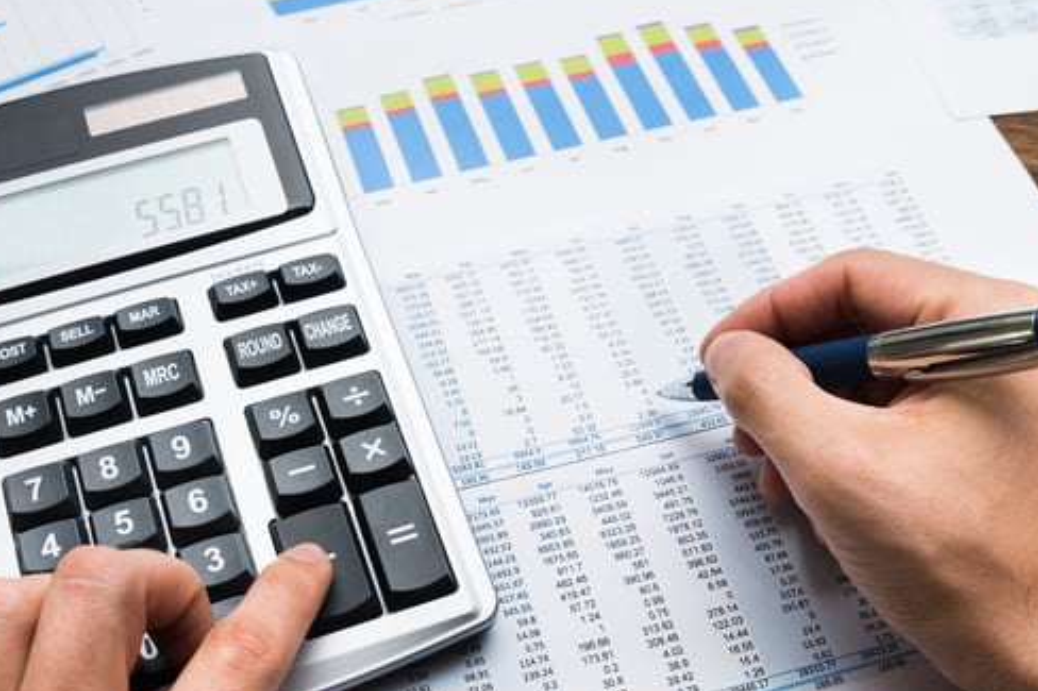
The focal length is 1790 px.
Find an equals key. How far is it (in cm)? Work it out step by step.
Pixel: (405, 545)
Opposite edges: (386, 485), (424, 600)
Size in the image = √((424 − 386)² + (600 − 485)²) = 121 px
True size ≈ 3.1 cm
Depth = focal length × true size ÷ size in the image = 1790 × 3.1 ÷ 121 = 45.9 cm
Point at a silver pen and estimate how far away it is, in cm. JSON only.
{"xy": [943, 349], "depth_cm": 43.9}
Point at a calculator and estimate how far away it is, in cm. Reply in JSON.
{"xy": [137, 364], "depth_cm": 48.1}
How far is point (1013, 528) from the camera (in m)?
0.437
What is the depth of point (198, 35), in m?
0.592
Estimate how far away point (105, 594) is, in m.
0.410
